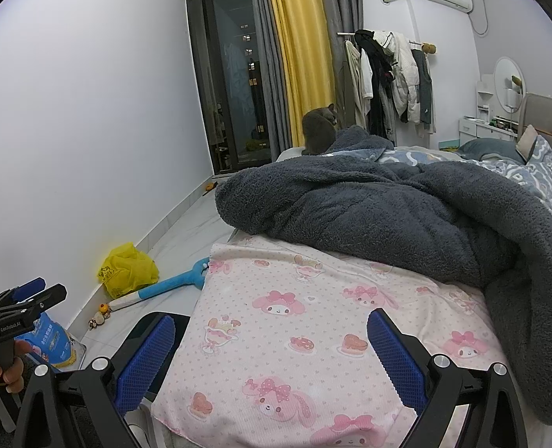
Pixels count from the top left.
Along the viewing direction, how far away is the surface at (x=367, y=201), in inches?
16.4 inches.

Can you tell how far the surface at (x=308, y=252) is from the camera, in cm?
Roughly 42.8 centimeters.

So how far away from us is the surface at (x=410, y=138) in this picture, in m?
Looks like 1.977 meters.

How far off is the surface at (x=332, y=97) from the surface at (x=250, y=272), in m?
1.919 meters or so.

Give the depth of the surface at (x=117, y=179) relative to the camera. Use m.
Approximately 1.146 meters.

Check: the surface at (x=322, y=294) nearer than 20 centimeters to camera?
No

